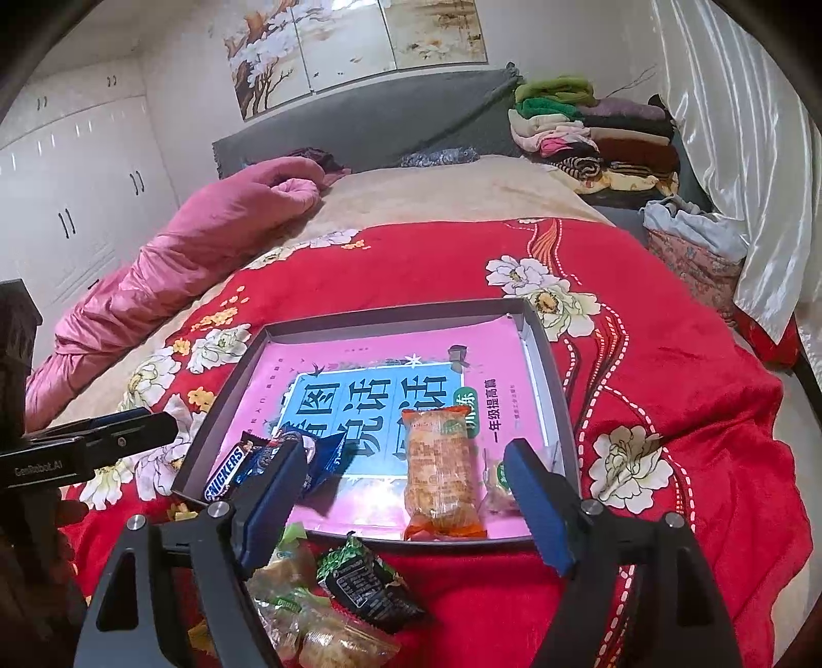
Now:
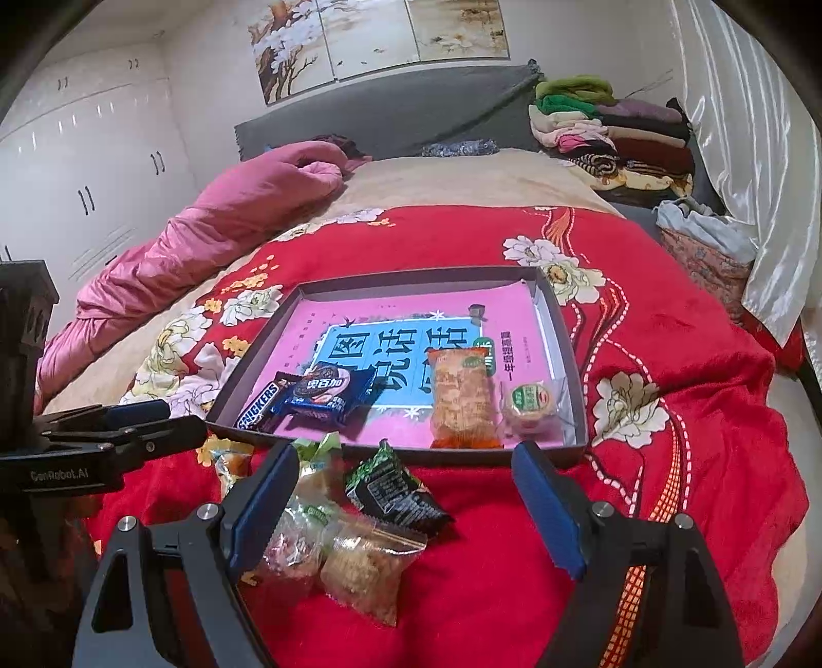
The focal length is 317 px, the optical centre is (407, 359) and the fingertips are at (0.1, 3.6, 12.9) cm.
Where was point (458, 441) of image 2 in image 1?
[435, 529]
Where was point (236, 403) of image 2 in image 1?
[202, 468]
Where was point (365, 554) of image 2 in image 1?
[339, 650]
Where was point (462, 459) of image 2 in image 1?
[440, 549]
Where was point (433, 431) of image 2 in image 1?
[407, 514]
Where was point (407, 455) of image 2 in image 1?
[379, 545]
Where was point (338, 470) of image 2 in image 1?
[307, 557]
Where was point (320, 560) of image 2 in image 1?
[297, 646]
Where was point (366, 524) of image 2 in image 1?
[338, 619]
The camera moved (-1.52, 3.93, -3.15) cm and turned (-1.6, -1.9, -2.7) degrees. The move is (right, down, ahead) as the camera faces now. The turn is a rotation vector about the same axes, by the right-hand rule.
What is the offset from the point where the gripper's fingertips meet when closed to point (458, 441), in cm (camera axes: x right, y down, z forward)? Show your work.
In image 1: (435, 529)
Lens distortion: too large to triangulate
Estimated depth ≈ 19.3 cm
Right of the camera ≈ 3.2 cm
Down from the camera ≈ 5.2 cm
Offset = (right, down, depth) − fingertips = (3.2, 5.2, 19.3) − (0.1, 3.6, 12.9) = (3.1, 1.6, 6.4) cm
Would closing now pinch that exact spot? no
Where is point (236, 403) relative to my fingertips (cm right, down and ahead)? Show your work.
In image 1: (202, 468)
Lens distortion: too large to triangulate
Estimated depth ≈ 27.1 cm
Right of the camera ≈ -16.5 cm
Down from the camera ≈ 4.2 cm
Offset = (right, down, depth) − fingertips = (-16.5, 4.2, 27.1) − (0.1, 3.6, 12.9) = (-16.6, 0.6, 14.2) cm
Would closing now pinch that exact spot? no
